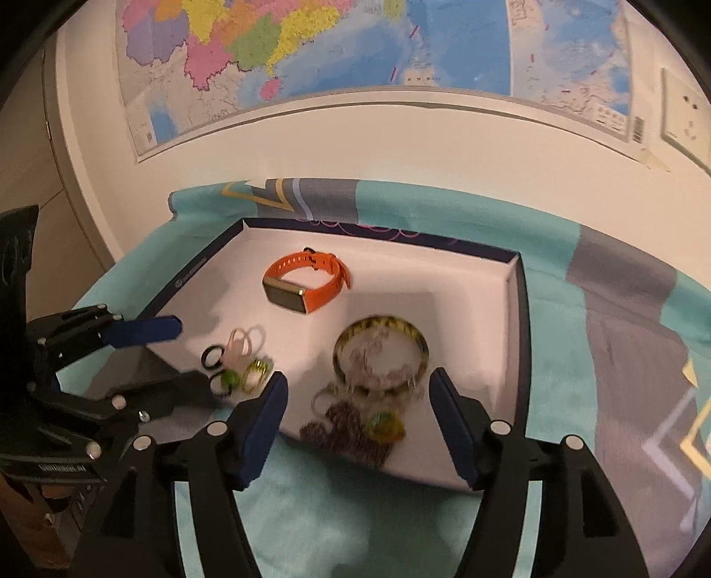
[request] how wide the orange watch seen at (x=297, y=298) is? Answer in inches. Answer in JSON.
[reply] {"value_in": 2.7}
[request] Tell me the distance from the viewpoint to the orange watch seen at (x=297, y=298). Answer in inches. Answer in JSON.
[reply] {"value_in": 7.9}
